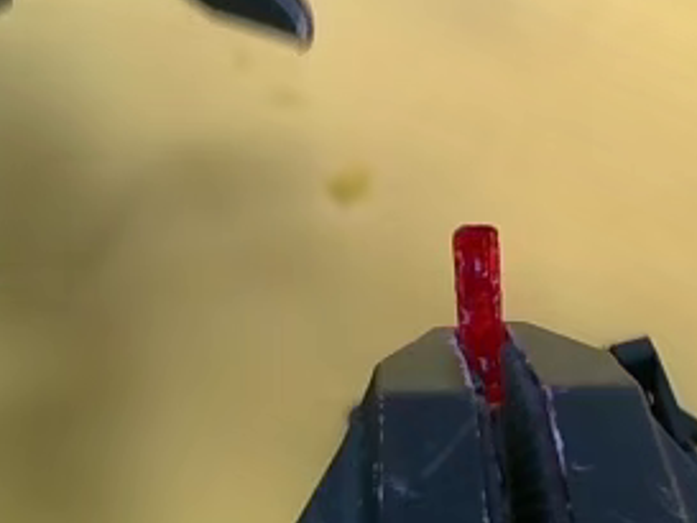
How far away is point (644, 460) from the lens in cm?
7.0

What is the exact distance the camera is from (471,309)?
95mm

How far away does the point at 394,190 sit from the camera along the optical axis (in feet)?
0.80

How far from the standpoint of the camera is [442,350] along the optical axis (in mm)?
86

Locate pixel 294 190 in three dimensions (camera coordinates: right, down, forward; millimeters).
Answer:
(-13, -18, 246)

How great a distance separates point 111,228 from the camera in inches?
9.54

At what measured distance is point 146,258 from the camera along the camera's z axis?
238 mm

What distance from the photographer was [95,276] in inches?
9.29

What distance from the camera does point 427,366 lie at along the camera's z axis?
8.2 cm

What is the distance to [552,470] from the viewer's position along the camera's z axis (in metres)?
0.07
